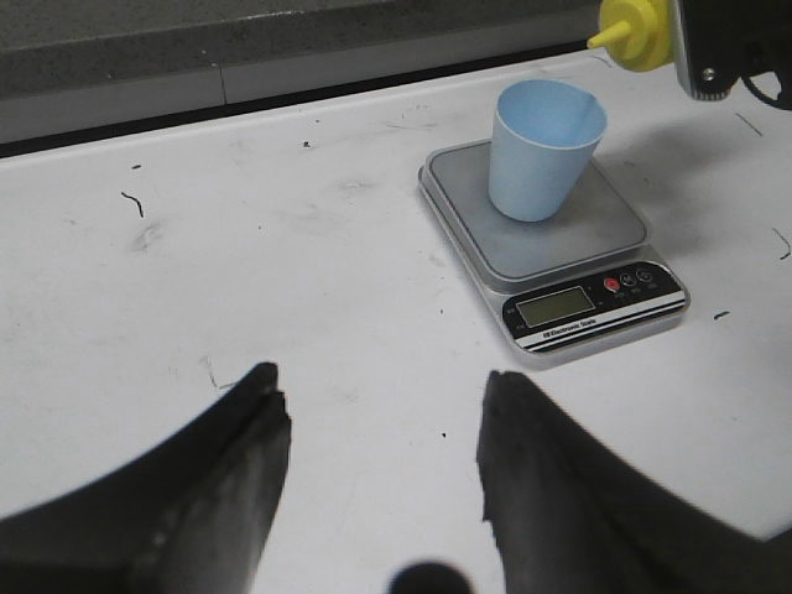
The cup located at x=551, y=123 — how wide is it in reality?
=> 6.6 centimeters
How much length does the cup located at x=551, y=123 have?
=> 10.0 centimeters
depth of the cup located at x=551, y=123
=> 44.4 centimeters
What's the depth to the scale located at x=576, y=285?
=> 44.5 centimeters
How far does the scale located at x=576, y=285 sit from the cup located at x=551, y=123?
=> 12.0 centimeters
